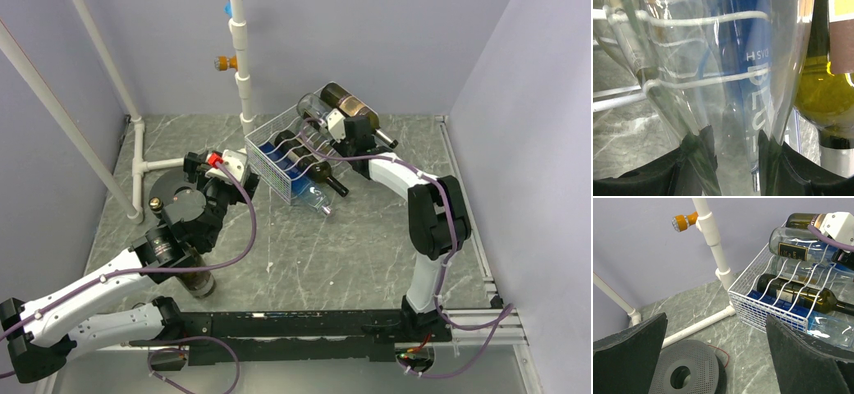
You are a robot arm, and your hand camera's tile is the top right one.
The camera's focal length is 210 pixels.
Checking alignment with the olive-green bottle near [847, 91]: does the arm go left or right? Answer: Right
